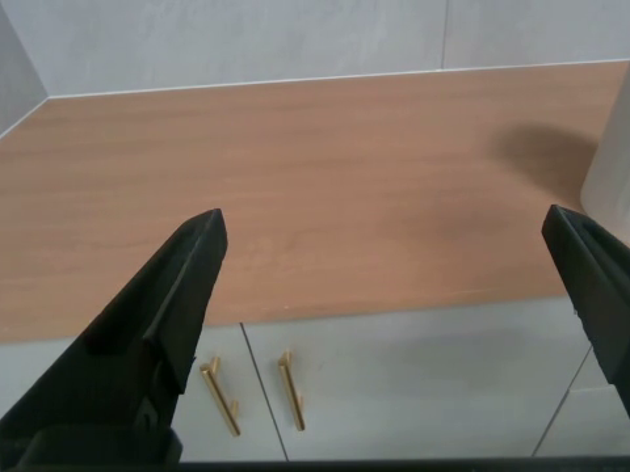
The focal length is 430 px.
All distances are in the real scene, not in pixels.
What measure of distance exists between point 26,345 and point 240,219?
238mm

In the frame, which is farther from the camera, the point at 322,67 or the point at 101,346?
the point at 322,67

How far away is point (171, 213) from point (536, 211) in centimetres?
43.8

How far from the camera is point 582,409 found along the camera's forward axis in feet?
2.018

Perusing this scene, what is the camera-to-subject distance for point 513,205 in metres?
0.491

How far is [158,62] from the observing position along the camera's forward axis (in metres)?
0.842

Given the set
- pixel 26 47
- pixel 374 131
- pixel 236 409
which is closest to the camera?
pixel 236 409

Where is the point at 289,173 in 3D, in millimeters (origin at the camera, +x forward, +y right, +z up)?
(584, -33, 85)

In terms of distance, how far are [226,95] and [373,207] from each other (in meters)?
0.461

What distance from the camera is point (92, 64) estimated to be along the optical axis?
847 mm

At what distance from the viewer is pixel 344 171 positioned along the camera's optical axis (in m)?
0.580

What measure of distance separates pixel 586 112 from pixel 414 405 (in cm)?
56.1

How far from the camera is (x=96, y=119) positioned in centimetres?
77.0

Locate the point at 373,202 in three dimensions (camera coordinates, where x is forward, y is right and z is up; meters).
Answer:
(0.518, 0.072, 0.041)

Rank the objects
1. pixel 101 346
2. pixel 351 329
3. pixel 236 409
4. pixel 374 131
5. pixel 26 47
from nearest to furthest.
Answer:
pixel 101 346, pixel 351 329, pixel 236 409, pixel 374 131, pixel 26 47

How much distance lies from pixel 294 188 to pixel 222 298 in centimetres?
19.7

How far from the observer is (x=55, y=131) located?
0.740 meters

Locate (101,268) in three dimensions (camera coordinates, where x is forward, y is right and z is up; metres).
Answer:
(0.464, -0.222, -0.034)

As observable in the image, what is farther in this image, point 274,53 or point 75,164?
point 274,53

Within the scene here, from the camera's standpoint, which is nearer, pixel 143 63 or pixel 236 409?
pixel 236 409

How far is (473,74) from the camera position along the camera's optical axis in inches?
33.18

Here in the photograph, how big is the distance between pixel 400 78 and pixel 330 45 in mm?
154

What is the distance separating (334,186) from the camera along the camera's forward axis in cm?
55.0
